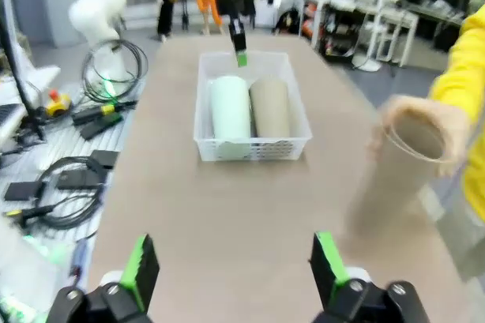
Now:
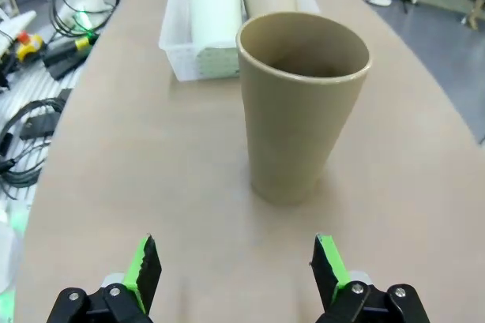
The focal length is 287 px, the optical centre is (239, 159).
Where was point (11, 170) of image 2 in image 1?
[48, 214]
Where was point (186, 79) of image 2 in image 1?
[208, 160]
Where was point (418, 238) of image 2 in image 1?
[367, 272]
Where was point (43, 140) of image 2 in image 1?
[79, 193]
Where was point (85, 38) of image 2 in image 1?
[110, 104]
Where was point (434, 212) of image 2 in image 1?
[381, 255]
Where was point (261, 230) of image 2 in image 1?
[261, 265]
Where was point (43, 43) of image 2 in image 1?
[71, 103]
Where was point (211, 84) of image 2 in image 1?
[226, 165]
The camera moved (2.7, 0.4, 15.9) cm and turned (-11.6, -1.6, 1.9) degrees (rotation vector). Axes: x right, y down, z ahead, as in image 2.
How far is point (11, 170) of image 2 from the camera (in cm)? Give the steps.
Match in image 1: (48, 214)
Lens distortion: too large to triangulate
Estimated depth ≈ 48.1 cm
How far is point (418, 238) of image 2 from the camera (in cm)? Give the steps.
Match in image 1: (367, 272)
Lens distortion: too large to triangulate
Estimated depth ≈ 24.4 cm
